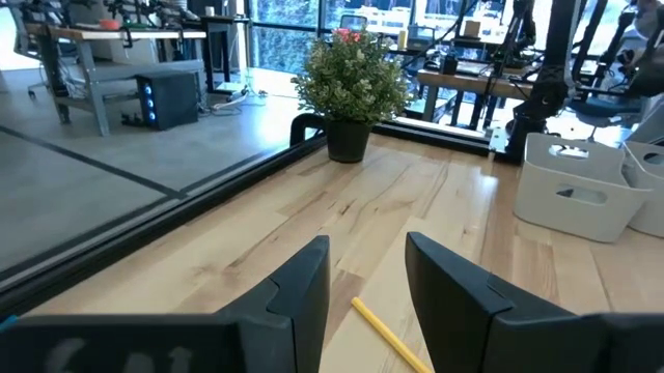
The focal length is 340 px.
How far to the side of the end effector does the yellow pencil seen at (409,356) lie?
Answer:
1.9 in right
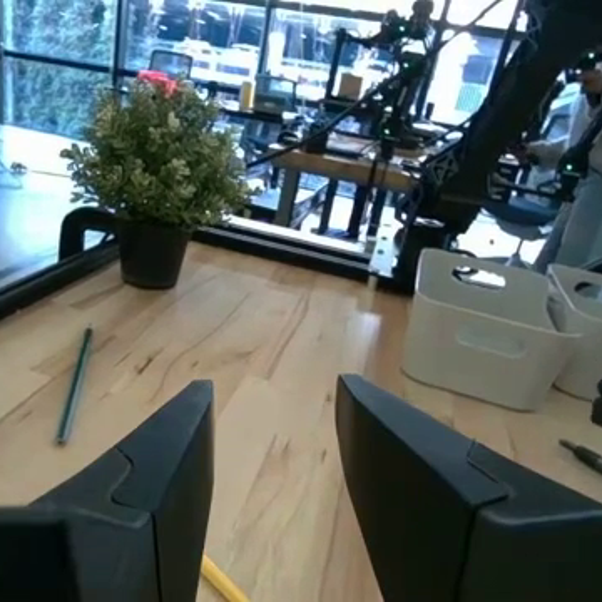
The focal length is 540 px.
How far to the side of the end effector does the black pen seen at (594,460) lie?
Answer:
11.0 in right
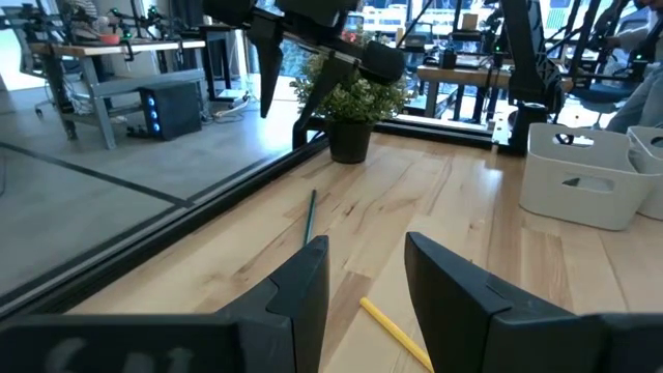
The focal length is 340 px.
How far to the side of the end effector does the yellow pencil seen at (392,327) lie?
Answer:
1.5 in right
